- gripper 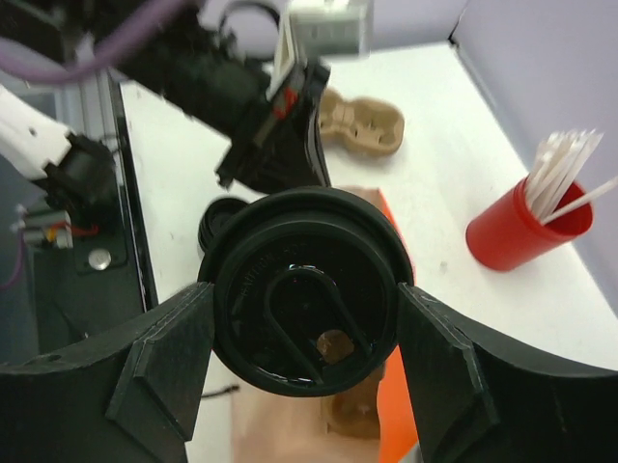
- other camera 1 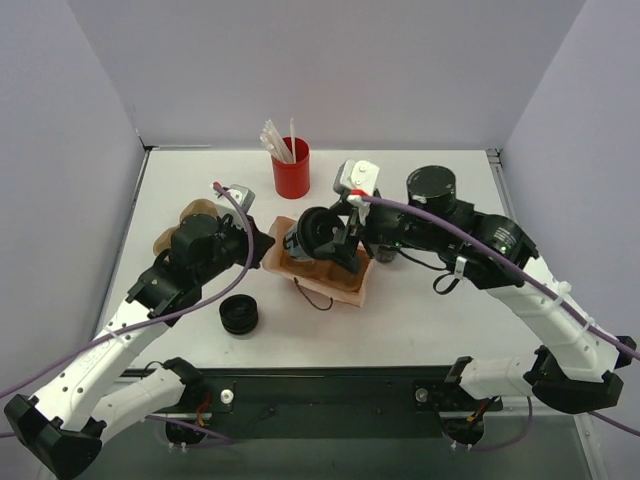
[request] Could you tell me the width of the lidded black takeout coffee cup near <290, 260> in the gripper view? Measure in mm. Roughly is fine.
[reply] 75 mm
